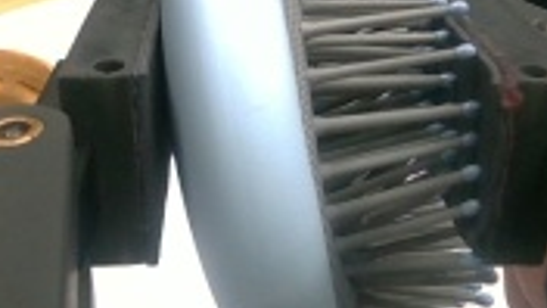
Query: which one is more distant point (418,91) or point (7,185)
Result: point (418,91)
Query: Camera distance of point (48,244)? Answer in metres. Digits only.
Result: 0.061
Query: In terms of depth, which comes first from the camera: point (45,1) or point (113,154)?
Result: point (113,154)
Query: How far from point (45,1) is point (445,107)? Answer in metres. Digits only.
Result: 0.484
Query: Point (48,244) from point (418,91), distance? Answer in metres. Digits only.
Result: 0.059
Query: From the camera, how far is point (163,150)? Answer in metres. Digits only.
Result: 0.092
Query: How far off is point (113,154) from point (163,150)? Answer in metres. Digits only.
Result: 0.009
